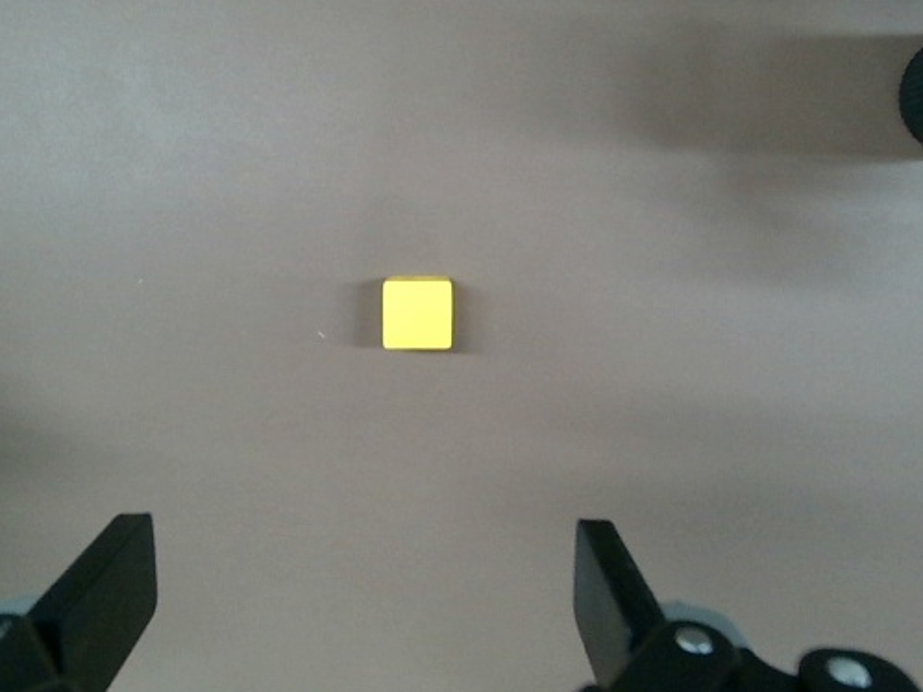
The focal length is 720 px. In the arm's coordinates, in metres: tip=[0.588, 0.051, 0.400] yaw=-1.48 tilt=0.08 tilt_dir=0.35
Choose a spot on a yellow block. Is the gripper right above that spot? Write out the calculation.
Yellow block: pixel (417, 302)
Spot straight below the gripper: (409, 340)
Offset right in the image ≈ 0.006 m
Offset up in the image ≈ 0.028 m
Image right, in the arm's axes = (cos(yaw), sin(yaw)) = (cos(-1.48), sin(-1.48)) = (0.091, -0.996)
Image up, in the arm's axes = (-sin(yaw), cos(yaw)) = (0.996, 0.091)
Move = offset right × image right + offset up × image up = 0.006 × (0.091, -0.996) + 0.028 × (0.996, 0.091) = (0.028, -0.003) m
New position = tip + move = (0.588, 0.051) + (0.028, -0.003) = (0.616, 0.048) m
Length of the move = √(0.028² + (-0.003)²) = 0.028 m
Lined up (within 0.02 m)? 0.028 ≥ 0.02, so no
